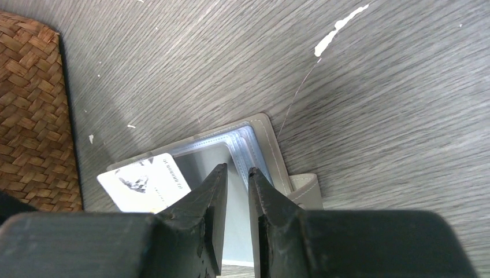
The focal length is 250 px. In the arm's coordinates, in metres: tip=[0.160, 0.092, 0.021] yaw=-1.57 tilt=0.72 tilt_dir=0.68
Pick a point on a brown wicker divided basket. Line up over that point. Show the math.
Brown wicker divided basket: at (38, 168)
Where the gripper would land: (240, 169)
Offset right in the image ≈ -0.198 m
Offset up in the image ≈ -0.032 m
Image right, in the arm's axes = (cos(yaw), sin(yaw)) = (cos(-1.57), sin(-1.57)) = (0.001, -1.000)
Image up, in the arm's axes = (-sin(yaw), cos(yaw)) = (1.000, 0.001)
Move = offset right × image right + offset up × image up = -0.198 × (0.001, -1.000) + (-0.032) × (1.000, 0.001) = (-0.032, 0.198) m
New position = tip + move = (0.160, 0.092) + (-0.032, 0.198) = (0.128, 0.290) m
Length of the move = √((-0.032)² + 0.198²) = 0.201 m
Lined up already (within 0.02 m)? 0.201 ≥ 0.02, so no
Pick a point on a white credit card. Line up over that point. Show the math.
White credit card: at (145, 185)
Where the gripper would land: (240, 169)
Offset right in the image ≈ -0.083 m
Offset up in the image ≈ -0.031 m
Image right, in the arm's axes = (cos(yaw), sin(yaw)) = (cos(-1.57), sin(-1.57)) = (0.001, -1.000)
Image up, in the arm's axes = (-sin(yaw), cos(yaw)) = (1.000, 0.001)
Move = offset right × image right + offset up × image up = -0.083 × (0.001, -1.000) + (-0.031) × (1.000, 0.001) = (-0.031, 0.083) m
New position = tip + move = (0.160, 0.092) + (-0.031, 0.083) = (0.129, 0.175) m
Length of the move = √((-0.031)² + 0.083²) = 0.089 m
Lined up already (within 0.02 m)? 0.089 ≥ 0.02, so no
